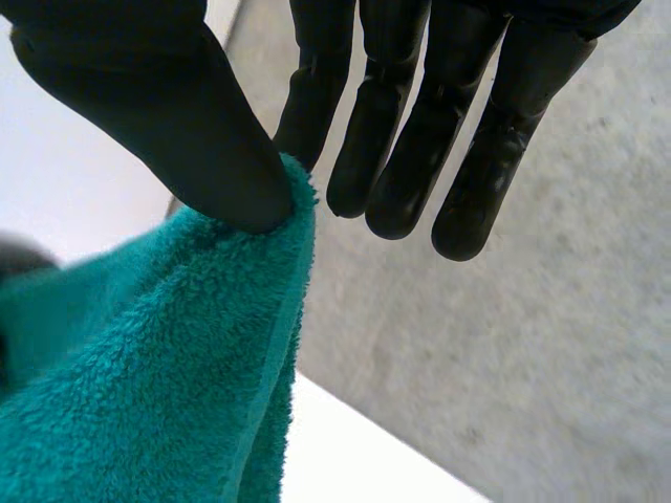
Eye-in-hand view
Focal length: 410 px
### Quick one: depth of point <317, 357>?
30.4 in.

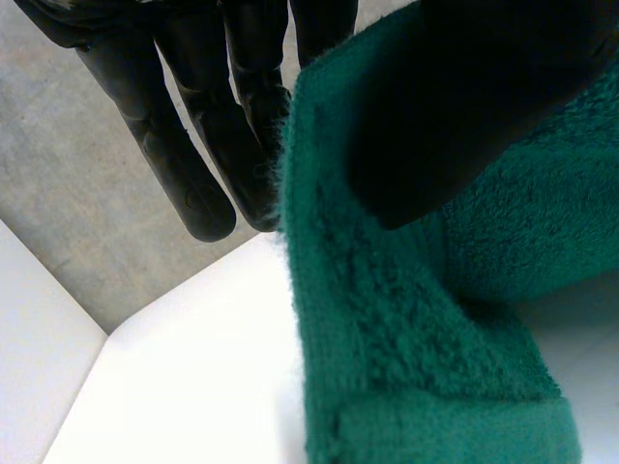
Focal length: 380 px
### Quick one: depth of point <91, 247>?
24.7 in.

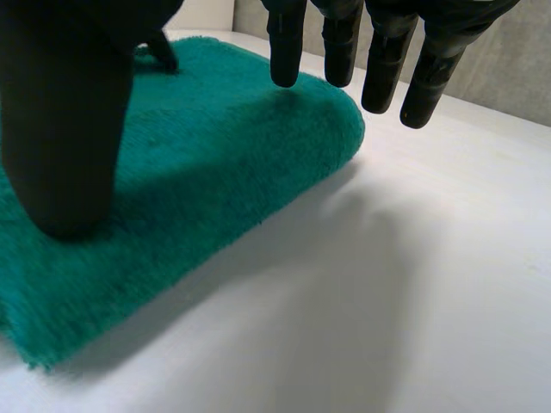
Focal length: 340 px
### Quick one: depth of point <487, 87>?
21.0 in.

